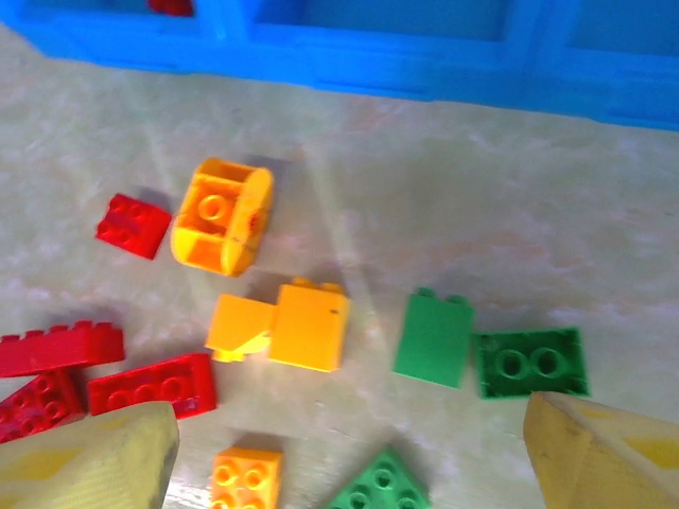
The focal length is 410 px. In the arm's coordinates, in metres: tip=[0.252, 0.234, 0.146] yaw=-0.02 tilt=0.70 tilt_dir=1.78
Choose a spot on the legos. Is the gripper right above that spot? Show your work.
Legos: pixel (309, 323)
Going straight down, the gripper lands at: (397, 383)
Gap right in the image ≈ -0.039 m
Gap up in the image ≈ 0.030 m
Image right, in the arm's axes = (cos(yaw), sin(yaw)) = (cos(-0.02), sin(-0.02)) = (1.000, -0.020)
Image up, in the arm's axes = (-sin(yaw), cos(yaw)) = (0.020, 1.000)
Move = gap right × image right + gap up × image up = -0.039 × (1.000, -0.020) + 0.030 × (0.020, 1.000) = (-0.038, 0.031) m
Target = tip + move = (0.252, 0.234) + (-0.038, 0.031) = (0.214, 0.265) m
Distance to move = √((-0.038)² + 0.031²) = 0.049 m
Lined up (within 0.02 m)? 0.049 ≥ 0.02, so no
